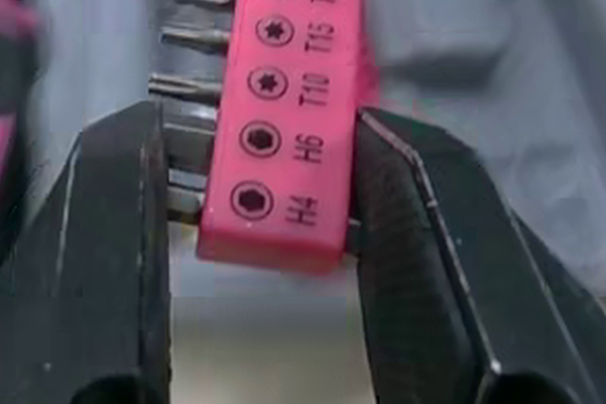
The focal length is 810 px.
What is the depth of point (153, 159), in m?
0.08
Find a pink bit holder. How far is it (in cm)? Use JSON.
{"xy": [281, 64], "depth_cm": 9.6}
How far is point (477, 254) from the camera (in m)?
0.07
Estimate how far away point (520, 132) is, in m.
0.19
